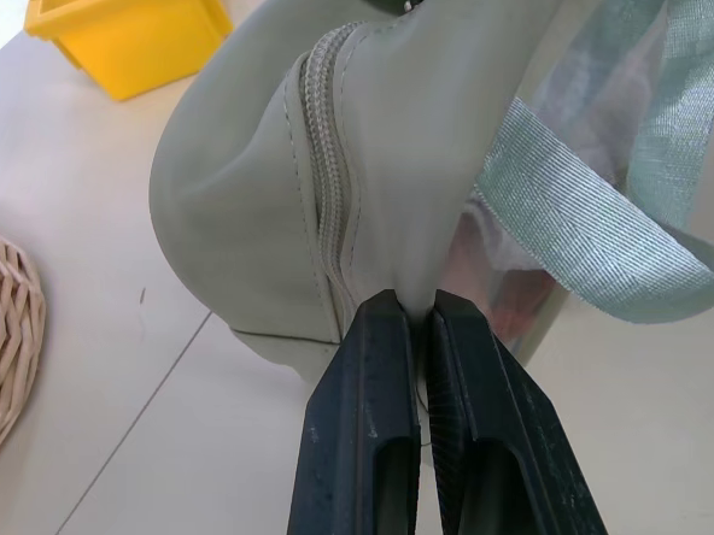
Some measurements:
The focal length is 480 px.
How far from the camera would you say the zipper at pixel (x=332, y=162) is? Around 0.093 m
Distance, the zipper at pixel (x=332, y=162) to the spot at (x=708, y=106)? Around 0.136 m
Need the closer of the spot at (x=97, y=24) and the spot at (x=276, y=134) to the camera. The spot at (x=276, y=134)
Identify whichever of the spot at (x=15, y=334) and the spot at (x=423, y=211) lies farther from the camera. The spot at (x=15, y=334)
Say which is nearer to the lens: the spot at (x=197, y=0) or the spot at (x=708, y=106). The spot at (x=708, y=106)
